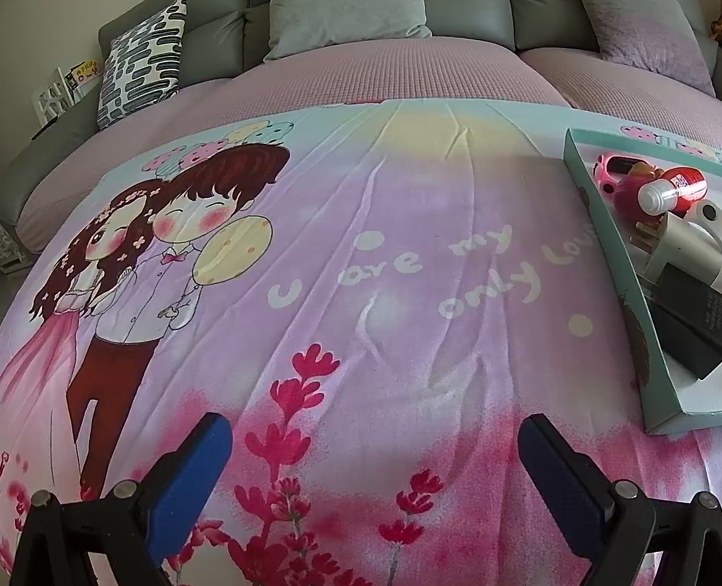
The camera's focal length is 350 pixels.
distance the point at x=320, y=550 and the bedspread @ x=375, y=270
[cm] 14.6 centimetres
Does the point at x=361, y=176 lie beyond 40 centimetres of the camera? No
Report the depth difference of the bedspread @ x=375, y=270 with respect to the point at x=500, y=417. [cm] 6.6 centimetres
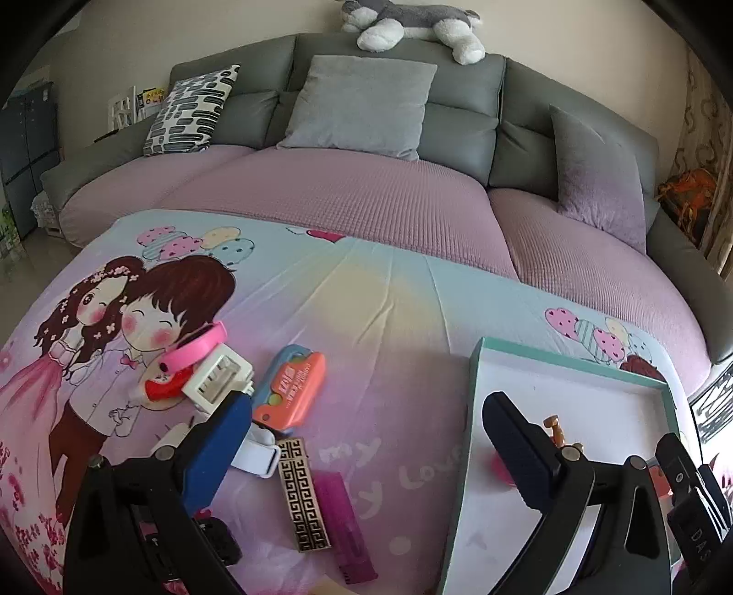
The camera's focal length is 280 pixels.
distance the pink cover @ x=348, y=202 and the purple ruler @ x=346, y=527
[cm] 45.1 centimetres
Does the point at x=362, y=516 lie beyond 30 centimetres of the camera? No
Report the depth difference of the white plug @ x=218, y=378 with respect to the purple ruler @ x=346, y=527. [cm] 4.8 centimetres
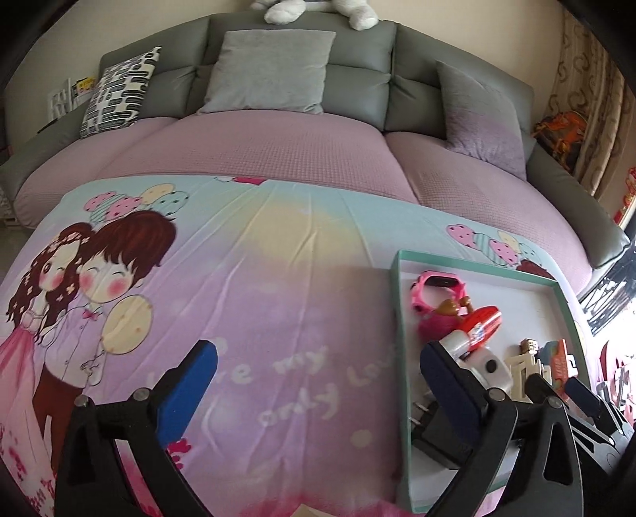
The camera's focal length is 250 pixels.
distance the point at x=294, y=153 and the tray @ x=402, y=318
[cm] 37.4 centimetres
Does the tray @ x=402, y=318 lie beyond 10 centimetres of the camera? Yes
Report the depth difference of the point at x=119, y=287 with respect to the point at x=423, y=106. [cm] -47.5 centimetres
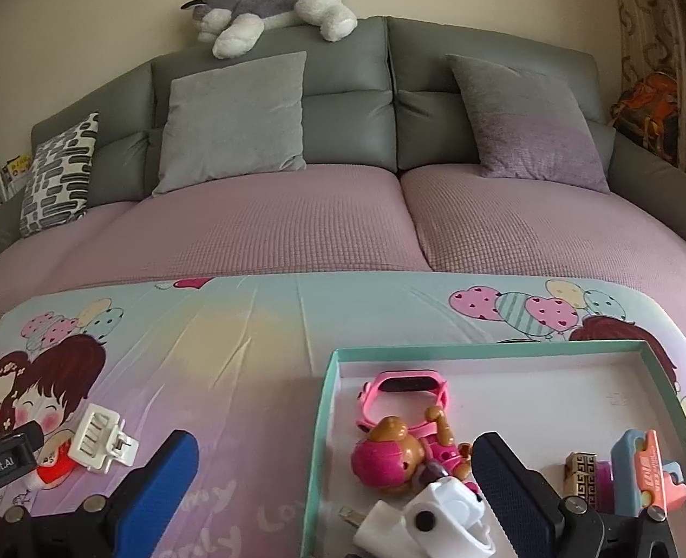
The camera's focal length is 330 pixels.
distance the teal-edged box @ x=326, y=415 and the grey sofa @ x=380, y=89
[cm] 94.4 centimetres
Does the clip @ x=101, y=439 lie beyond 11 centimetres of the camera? Yes
